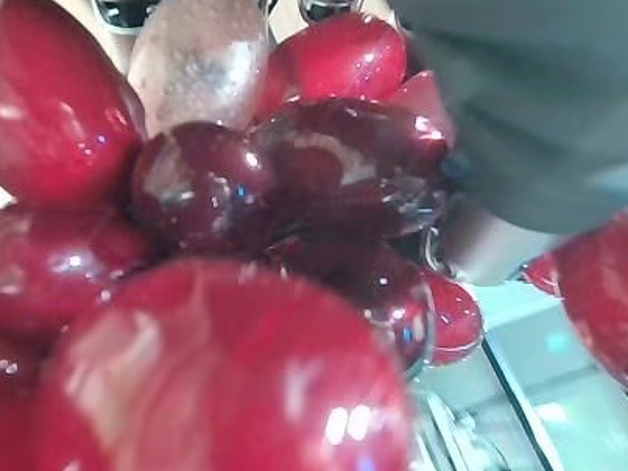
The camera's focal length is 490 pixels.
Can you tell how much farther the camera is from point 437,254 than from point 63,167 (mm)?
The gap is 23 mm.
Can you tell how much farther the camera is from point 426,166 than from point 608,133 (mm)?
The gap is 22 mm.
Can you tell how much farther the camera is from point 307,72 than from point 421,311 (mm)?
The gap is 38 mm.
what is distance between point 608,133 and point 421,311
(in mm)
roughly 40 mm
